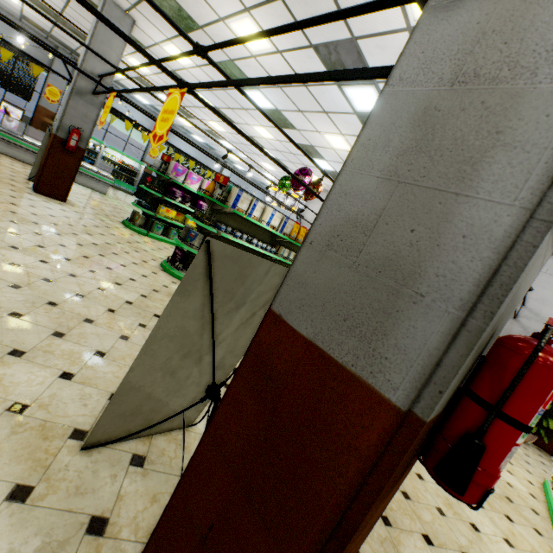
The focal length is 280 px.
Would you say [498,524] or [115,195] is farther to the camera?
[115,195]

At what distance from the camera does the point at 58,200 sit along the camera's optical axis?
24.5ft

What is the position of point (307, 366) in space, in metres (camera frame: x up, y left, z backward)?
(-0.32, -0.11, -0.99)

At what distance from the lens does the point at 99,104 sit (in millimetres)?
7191

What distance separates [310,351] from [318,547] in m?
0.57

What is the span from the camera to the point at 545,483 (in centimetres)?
495

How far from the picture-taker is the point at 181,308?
159 cm

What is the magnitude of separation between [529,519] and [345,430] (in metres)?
5.15

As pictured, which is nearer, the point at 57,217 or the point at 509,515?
the point at 509,515

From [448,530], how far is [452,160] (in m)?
3.72

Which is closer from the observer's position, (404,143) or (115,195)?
(404,143)

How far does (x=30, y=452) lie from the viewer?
1.68 m

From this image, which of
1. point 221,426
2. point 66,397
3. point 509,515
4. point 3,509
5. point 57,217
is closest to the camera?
point 221,426

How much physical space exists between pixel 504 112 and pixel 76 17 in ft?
42.3

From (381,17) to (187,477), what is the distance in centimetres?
526

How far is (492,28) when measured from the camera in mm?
838

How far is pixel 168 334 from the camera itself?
1648 millimetres

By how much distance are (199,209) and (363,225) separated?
29.6ft

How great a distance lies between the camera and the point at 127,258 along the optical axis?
228 inches

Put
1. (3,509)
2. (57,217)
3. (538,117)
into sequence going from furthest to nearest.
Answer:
(57,217) → (3,509) → (538,117)

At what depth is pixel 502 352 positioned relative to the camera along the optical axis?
0.88 metres

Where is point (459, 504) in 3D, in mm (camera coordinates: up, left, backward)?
(-2721, -2184, -3305)

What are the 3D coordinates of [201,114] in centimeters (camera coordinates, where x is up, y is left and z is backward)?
(702, 324, -1198)
